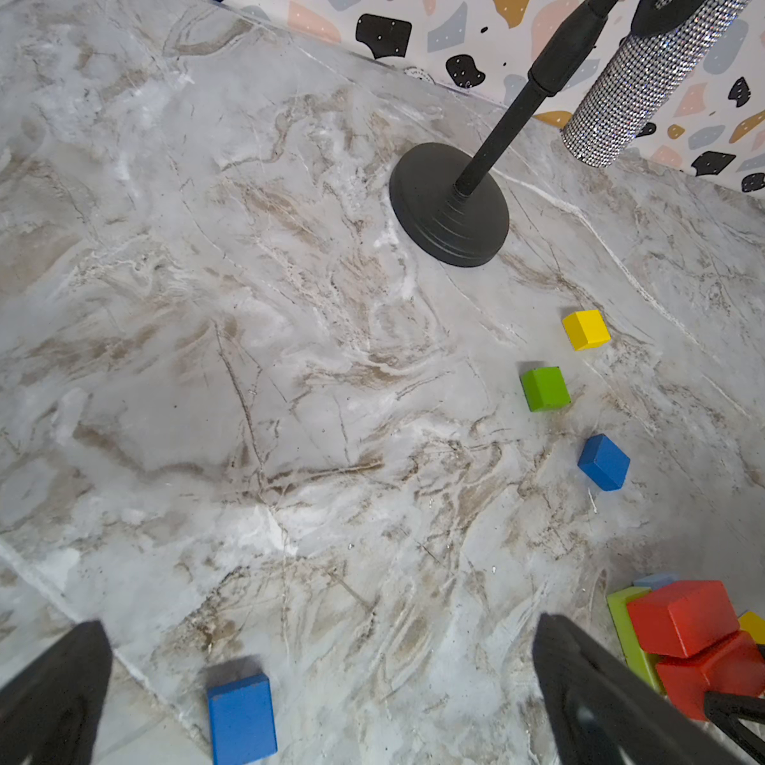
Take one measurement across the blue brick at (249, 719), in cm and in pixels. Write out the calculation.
Real size: about 3.0 cm
Endpoints: (210, 724), (274, 717)
Size in pixels = sqrt((274 - 210)^2 + (724 - 717)^2) = 64 px
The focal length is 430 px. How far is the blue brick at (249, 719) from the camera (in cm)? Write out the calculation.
Distance from the camera = focal length * real size / size in pixels = 430 * 3.0 / 64 = 20.2 cm
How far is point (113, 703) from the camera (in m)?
0.203
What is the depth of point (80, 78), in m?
0.303
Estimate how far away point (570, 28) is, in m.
0.258
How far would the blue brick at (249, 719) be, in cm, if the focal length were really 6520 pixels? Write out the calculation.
Distance from the camera = focal length * real size / size in pixels = 6520 * 3.0 / 64 = 305.6 cm
